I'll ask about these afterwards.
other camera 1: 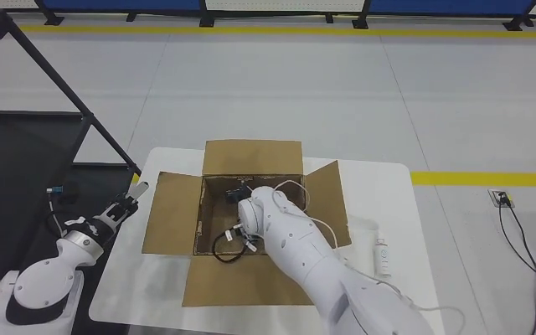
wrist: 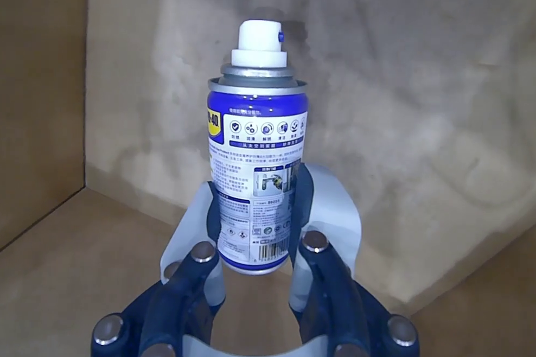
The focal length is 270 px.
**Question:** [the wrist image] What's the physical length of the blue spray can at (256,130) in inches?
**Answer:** Judging from the image, the blue spray can at (256,130) is about 4 inches long.

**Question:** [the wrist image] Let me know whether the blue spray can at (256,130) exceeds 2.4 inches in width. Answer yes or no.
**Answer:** No

